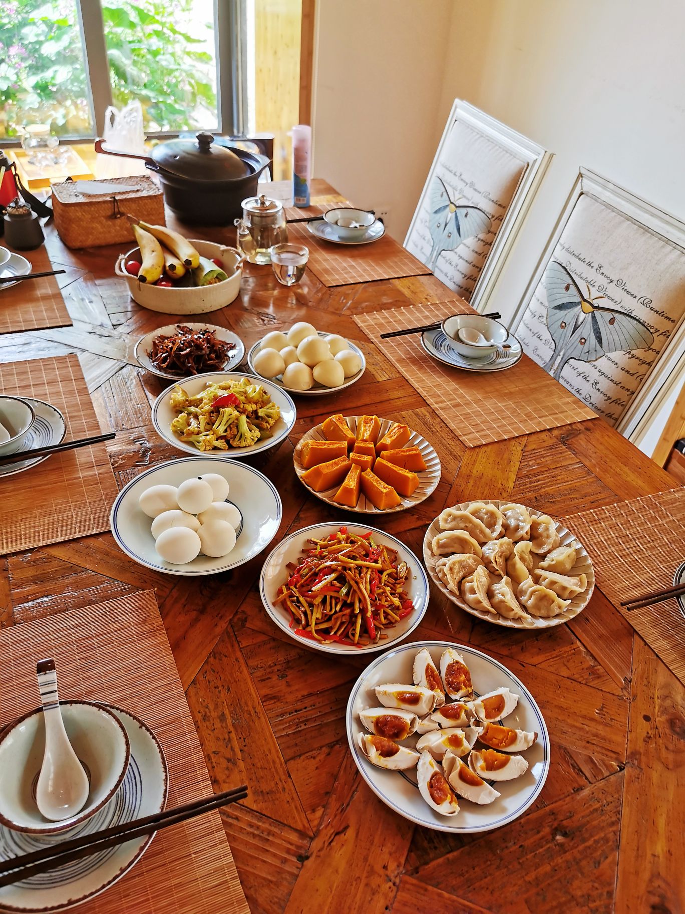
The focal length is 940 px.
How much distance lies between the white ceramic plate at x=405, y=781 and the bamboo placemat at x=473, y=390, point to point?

approx 29.2 inches

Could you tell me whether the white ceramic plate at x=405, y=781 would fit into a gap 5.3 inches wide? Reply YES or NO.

NO

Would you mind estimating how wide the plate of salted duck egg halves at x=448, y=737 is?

I'd estimate 8.3 inches.

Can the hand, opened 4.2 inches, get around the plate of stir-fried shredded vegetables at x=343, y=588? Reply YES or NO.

NO

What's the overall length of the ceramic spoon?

It's about 5.6 inches long.

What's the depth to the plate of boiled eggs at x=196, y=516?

Looks like 43.7 inches.

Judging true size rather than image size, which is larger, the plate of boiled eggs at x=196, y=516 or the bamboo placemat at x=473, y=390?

I think the bamboo placemat.

